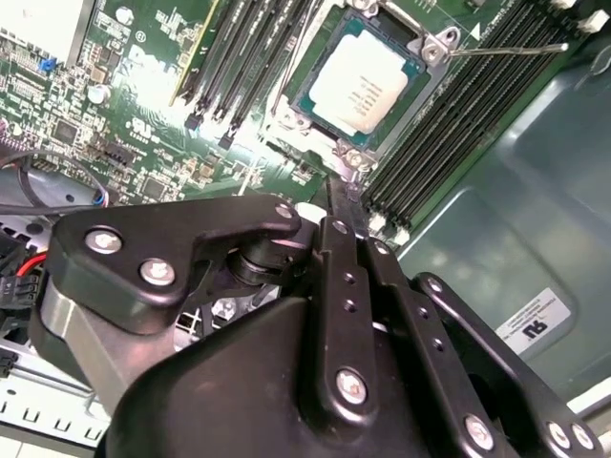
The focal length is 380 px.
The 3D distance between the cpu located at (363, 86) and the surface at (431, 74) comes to 3.9 centimetres.
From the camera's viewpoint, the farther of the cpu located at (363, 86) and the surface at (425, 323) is the cpu located at (363, 86).
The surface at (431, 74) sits 20.6 centimetres from the camera.
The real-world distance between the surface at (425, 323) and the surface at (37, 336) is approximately 8.5 centimetres.
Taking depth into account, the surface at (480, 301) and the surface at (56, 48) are 24.9 centimetres apart.
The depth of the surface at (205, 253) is 9.2 centimetres.
